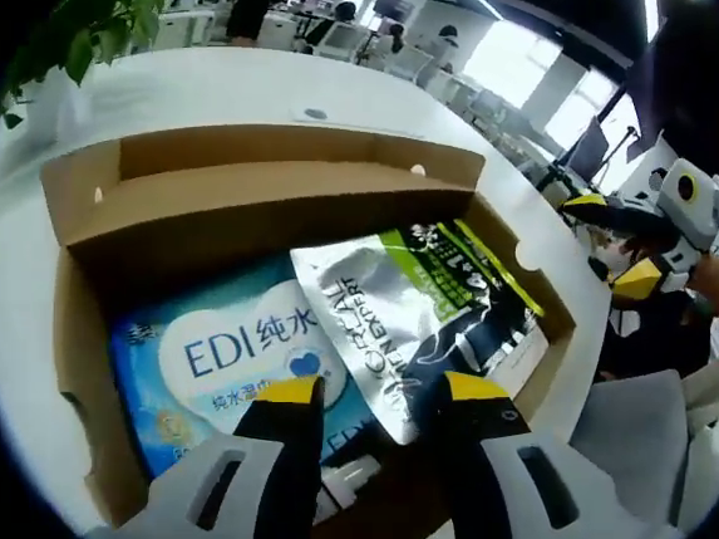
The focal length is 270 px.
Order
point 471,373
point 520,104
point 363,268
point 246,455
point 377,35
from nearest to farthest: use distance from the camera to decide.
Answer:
1. point 246,455
2. point 471,373
3. point 363,268
4. point 377,35
5. point 520,104

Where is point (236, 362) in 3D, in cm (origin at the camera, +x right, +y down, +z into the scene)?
(-6.2, 4.6, 11.6)

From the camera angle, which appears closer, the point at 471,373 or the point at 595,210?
the point at 471,373

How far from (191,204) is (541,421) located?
0.341 metres

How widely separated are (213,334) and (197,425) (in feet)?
0.158

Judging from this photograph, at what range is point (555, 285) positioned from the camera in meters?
0.368

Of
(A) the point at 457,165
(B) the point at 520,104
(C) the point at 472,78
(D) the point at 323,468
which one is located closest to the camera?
(D) the point at 323,468

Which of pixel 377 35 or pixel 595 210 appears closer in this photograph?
pixel 595 210

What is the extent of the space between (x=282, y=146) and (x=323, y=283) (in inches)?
7.11

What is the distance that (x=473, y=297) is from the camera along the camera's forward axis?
16.8 centimetres

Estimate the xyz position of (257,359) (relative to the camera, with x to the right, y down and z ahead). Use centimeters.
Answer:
(-5.2, 4.5, 12.1)

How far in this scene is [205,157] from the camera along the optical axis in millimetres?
204

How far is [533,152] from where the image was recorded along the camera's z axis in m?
1.745

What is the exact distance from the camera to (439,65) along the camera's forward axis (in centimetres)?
271.9

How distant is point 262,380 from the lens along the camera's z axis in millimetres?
117

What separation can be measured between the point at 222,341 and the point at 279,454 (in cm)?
8.4

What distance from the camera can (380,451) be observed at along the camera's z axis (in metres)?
0.123

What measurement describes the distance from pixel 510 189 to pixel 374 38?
340.1 cm

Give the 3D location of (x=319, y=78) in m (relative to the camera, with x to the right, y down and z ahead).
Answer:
(-0.113, -0.478, 0.540)

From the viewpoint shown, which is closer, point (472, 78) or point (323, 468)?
point (323, 468)

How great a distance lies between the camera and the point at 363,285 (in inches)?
5.92

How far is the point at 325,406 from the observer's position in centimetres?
12.3

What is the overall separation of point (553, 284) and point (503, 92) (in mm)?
5209
